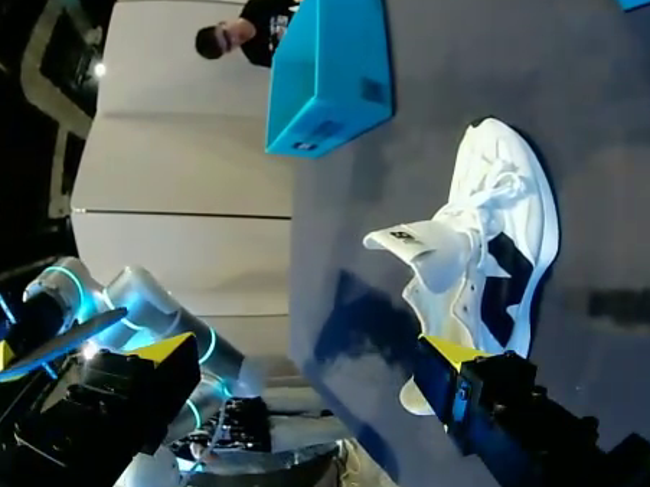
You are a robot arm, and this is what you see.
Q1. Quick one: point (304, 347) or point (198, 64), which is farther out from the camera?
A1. point (198, 64)

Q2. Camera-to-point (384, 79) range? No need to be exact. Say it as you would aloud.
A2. forty-six centimetres

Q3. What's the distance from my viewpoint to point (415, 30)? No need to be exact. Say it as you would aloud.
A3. thirty-nine centimetres

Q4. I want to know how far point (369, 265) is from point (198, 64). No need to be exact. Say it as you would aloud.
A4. one hundred seventy-five centimetres

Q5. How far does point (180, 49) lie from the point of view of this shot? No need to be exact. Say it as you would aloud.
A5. one hundred forty-five centimetres

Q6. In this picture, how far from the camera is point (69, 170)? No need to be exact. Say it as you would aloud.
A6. three hundred ninety-six centimetres

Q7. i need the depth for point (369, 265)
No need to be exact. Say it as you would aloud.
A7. fifty-five centimetres

